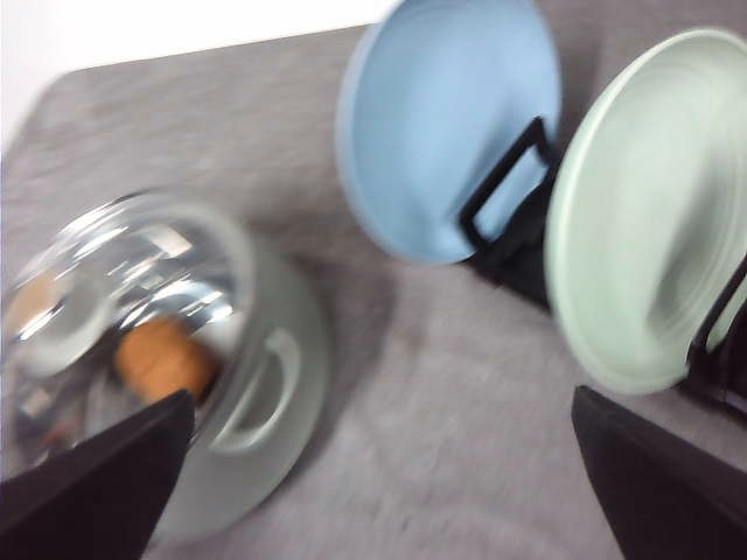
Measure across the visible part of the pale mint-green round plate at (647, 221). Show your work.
Actual size ≈ 18.9 cm
Edge pixels: (646, 53), (646, 391)
Size in the image = 391 - 53 = 338 px
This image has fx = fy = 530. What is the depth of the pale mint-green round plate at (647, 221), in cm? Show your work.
Distance = focal length * actual size / size in the image = 530 * 18.9 / 338 = 29.6 cm
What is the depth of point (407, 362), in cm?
43.2
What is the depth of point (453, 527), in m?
0.364
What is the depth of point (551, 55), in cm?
39.9
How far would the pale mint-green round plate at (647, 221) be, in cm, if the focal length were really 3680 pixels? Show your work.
Distance = focal length * actual size / size in the image = 3680 * 18.9 / 338 = 205.8 cm
